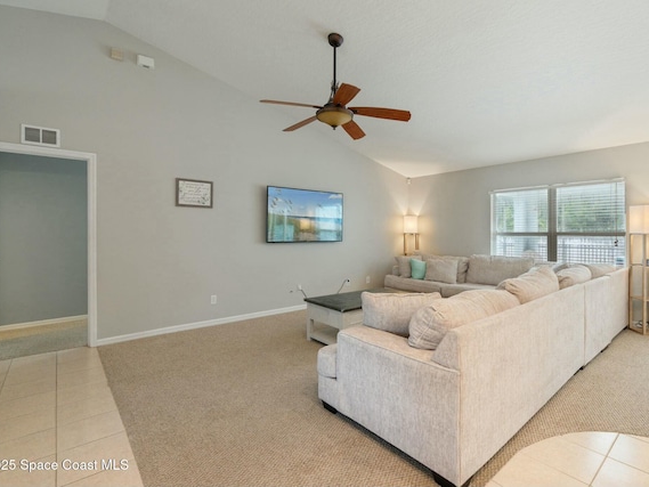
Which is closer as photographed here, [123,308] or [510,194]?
[123,308]

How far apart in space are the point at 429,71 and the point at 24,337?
5.64 meters

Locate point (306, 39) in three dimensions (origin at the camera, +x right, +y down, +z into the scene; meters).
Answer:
(-0.18, -2.09, 3.32)

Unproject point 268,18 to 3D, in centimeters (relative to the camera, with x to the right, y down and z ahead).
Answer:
(-53, -218, 316)

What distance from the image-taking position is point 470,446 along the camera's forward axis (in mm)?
1504

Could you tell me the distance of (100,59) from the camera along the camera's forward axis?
12.2 feet

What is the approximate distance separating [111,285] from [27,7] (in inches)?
115

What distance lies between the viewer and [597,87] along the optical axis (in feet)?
10.1

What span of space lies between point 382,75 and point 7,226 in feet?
16.5

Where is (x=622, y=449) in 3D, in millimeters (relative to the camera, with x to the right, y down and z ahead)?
(1737, 1202, 1806)

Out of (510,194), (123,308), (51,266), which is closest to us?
(123,308)

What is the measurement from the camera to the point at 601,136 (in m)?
4.07

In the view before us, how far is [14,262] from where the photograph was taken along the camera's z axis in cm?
439

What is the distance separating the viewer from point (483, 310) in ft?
5.97

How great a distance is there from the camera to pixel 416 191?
6883mm

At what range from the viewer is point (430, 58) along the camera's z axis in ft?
10.4

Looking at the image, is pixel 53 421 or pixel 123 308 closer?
pixel 53 421

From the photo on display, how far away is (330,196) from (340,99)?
3.01m

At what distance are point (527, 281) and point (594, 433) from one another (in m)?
1.00

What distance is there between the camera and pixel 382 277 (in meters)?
6.59

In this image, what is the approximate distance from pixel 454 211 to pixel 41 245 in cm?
660

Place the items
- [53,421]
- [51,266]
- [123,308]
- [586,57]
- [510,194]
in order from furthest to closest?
1. [510,194]
2. [51,266]
3. [123,308]
4. [586,57]
5. [53,421]

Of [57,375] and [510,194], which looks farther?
[510,194]
